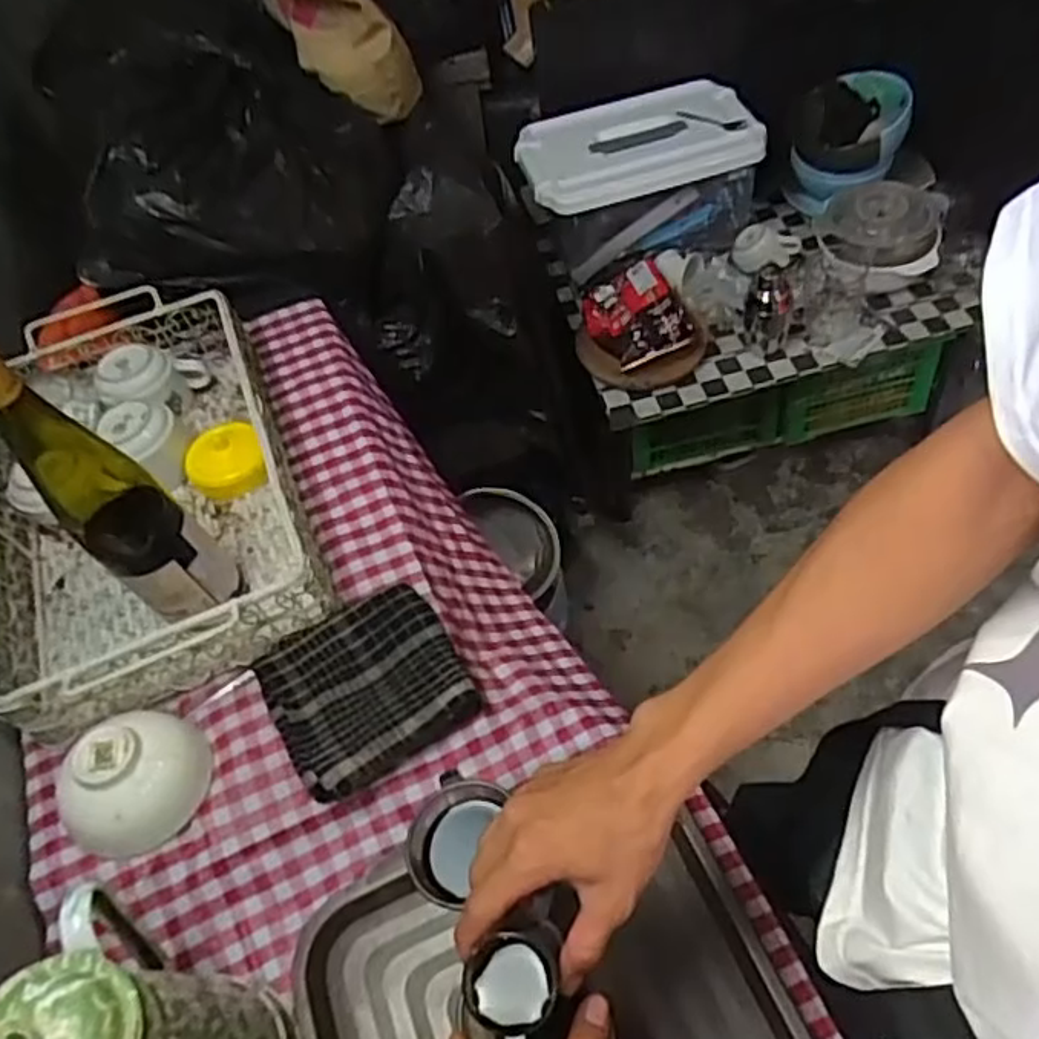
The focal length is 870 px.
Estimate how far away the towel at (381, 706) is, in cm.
70.0
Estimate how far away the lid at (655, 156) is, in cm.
136.9
